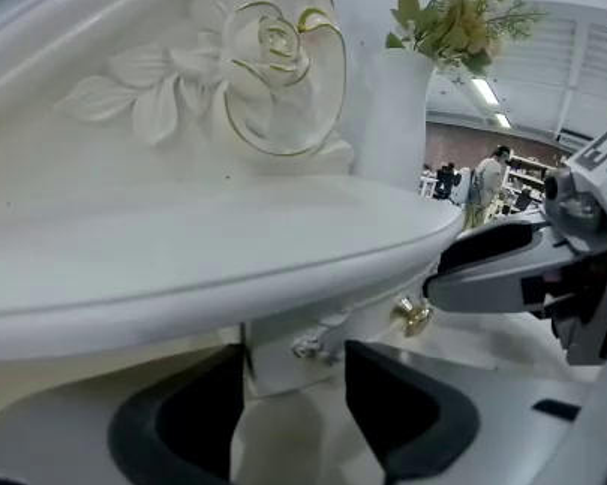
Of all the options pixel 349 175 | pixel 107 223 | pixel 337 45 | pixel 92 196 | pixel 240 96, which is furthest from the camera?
pixel 349 175

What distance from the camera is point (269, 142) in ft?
0.553

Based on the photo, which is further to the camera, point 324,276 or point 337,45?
point 337,45

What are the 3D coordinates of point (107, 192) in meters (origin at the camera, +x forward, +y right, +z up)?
(0.111, -0.122, 0.031)

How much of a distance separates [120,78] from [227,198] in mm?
102

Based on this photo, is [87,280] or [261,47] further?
[261,47]

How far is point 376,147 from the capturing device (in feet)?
0.772

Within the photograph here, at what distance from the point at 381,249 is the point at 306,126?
5.84 inches

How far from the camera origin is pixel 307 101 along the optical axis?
17.5cm

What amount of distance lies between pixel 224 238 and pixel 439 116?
580.3 cm

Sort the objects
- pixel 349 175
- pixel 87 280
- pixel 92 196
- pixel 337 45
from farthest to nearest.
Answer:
pixel 349 175
pixel 337 45
pixel 92 196
pixel 87 280

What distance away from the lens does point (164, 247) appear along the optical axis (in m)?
0.062

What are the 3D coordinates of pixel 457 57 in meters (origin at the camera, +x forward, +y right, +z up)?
(0.175, 0.170, 0.199)

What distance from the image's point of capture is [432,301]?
0.463 feet

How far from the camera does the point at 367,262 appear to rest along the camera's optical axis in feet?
0.246

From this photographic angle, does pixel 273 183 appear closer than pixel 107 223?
No

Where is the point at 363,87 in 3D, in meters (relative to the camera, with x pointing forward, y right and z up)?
(0.232, 0.072, 0.183)

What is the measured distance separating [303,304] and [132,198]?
0.359 ft

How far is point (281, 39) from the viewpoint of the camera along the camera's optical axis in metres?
0.121

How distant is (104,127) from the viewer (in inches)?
3.88

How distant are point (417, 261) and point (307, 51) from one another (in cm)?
18.6

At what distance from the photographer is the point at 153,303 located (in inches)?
1.73

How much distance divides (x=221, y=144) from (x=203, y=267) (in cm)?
12.4
